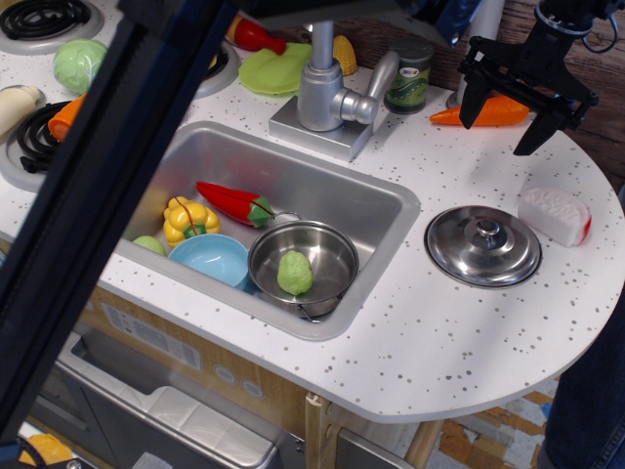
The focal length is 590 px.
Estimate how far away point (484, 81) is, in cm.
44.8
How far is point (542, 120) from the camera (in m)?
0.45
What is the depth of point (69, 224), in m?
0.16
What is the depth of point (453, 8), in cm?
16.7
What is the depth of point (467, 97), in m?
0.47
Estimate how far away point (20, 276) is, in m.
0.16
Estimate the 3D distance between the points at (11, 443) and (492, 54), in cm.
39.3
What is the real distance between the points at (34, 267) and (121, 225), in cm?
2.6
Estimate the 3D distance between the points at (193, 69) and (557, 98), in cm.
36.7
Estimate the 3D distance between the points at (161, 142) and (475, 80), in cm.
34.2
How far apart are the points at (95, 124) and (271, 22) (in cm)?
5.4
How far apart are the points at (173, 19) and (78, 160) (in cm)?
4.5
